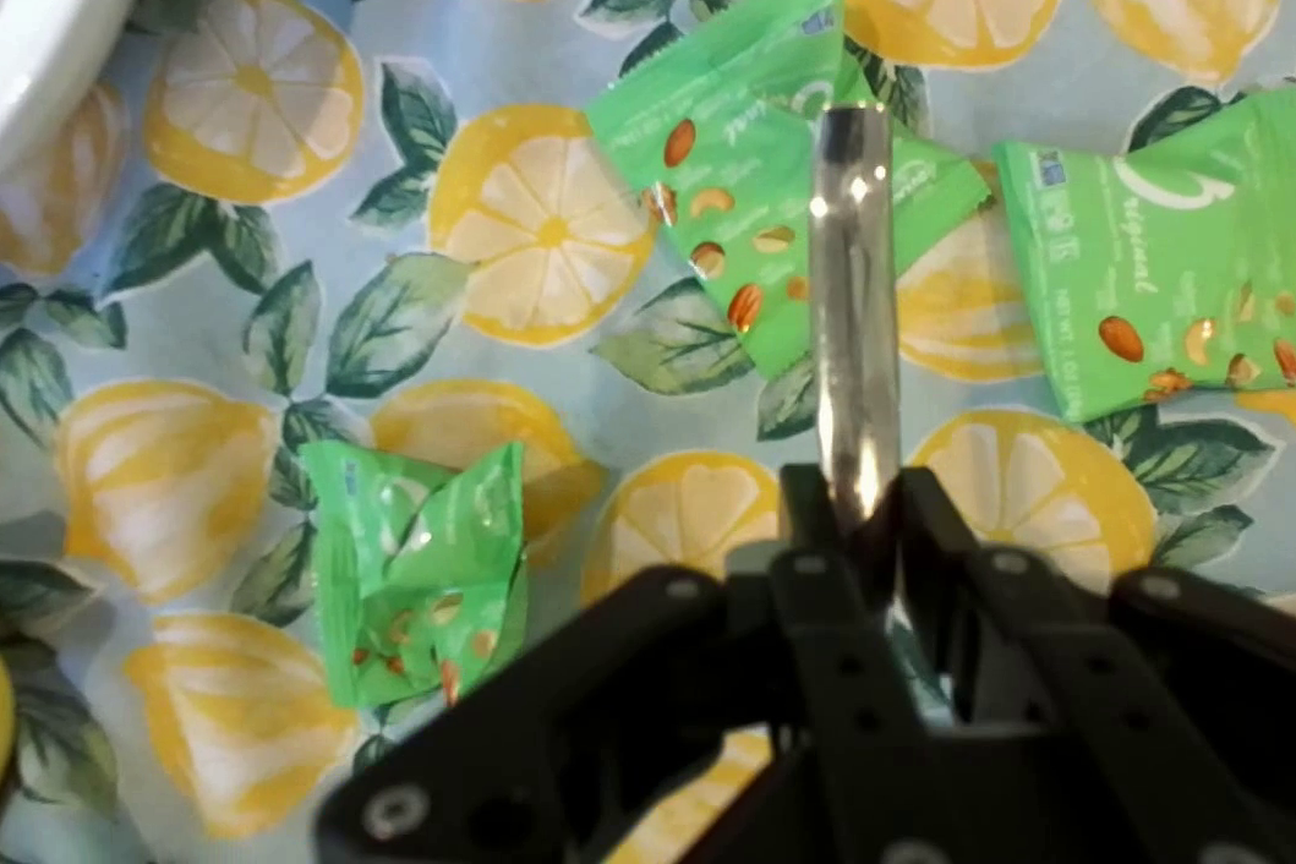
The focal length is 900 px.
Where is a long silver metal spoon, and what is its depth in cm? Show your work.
Position in the image: (856, 289)
Edges: (846, 106), (861, 564)
Size in the image = sqrt((861 - 846)^2 + (564 - 106)^2) = 458 px
True size: about 8.1 cm
Distance = focal length * true size / size in the image = 900 * 8.1 / 458 = 15.9 cm
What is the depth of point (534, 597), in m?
0.283
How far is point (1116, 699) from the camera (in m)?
0.092
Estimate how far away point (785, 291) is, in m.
0.278
